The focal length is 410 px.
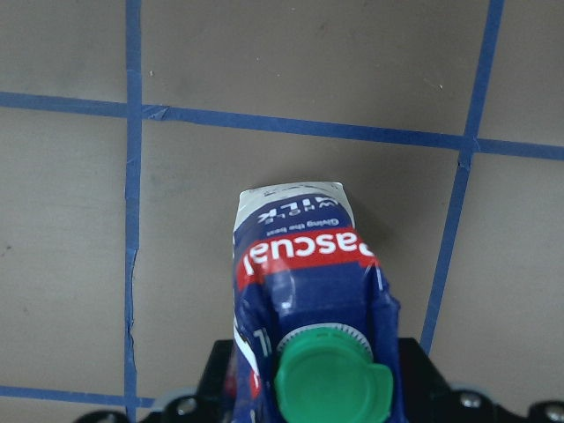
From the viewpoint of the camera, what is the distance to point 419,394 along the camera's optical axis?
0.122 m

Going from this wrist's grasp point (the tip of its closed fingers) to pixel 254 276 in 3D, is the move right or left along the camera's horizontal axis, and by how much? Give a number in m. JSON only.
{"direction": "left", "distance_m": 0.022}

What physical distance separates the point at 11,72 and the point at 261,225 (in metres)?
0.228

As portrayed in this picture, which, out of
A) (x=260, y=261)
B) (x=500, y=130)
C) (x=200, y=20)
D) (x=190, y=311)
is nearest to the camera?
(x=260, y=261)

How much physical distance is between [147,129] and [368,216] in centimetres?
16.8

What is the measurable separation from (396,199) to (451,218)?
45 mm

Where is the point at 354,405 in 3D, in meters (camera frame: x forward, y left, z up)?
(0.119, -0.021, -0.056)

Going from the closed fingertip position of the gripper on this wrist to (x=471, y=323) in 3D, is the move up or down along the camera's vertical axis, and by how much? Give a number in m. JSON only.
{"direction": "down", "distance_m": 0.030}

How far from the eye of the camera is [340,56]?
0.271 m

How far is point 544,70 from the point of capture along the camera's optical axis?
0.274 metres

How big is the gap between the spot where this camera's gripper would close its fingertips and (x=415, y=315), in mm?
187

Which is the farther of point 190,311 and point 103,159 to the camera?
point 190,311

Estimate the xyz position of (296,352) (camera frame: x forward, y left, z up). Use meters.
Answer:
(0.120, -0.004, -0.041)

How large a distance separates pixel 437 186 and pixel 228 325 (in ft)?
0.624

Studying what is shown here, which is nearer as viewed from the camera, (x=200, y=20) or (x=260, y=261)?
(x=260, y=261)

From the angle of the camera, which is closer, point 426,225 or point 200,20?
point 200,20

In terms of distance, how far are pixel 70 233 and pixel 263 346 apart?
23.5 cm

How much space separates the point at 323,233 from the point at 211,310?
0.665ft

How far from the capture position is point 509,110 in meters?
0.281

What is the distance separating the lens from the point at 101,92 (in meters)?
0.276

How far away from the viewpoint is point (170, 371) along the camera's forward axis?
1.091ft

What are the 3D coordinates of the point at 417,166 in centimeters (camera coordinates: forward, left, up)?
(29.1, -9.5, 3.3)

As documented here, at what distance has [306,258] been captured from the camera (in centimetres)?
13.4

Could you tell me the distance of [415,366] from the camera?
131mm

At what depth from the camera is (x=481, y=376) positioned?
0.338 metres

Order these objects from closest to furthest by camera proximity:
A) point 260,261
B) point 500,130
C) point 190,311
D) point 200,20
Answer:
1. point 260,261
2. point 200,20
3. point 500,130
4. point 190,311

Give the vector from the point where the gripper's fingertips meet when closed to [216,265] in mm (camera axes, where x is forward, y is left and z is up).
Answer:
(149, 63, 18)
